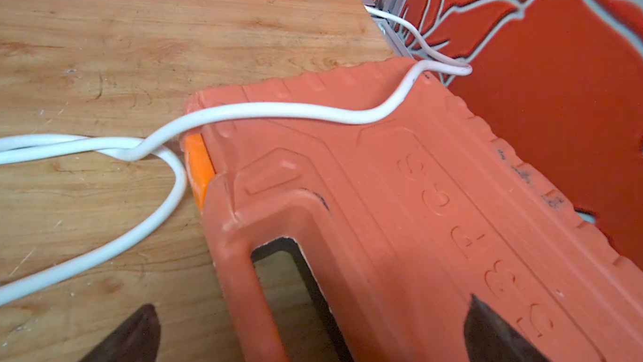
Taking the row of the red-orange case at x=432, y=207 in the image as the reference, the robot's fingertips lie below it.
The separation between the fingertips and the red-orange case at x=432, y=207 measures 9.5 centimeters.
